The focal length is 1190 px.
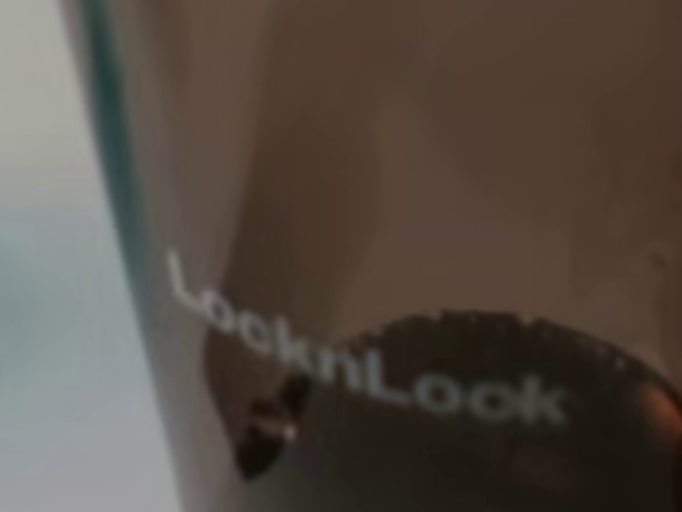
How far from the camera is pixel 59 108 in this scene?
35.3cm

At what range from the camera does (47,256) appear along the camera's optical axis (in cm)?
30.7

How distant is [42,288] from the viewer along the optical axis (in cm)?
29.9

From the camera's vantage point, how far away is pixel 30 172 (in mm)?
332

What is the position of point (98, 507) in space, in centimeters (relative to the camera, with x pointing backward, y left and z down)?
(-24.9, 5.1, 5.3)

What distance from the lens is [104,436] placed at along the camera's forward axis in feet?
0.861

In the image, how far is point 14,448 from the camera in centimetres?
26.1

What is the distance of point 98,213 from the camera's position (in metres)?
0.319

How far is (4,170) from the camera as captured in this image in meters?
0.333

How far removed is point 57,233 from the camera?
314 mm
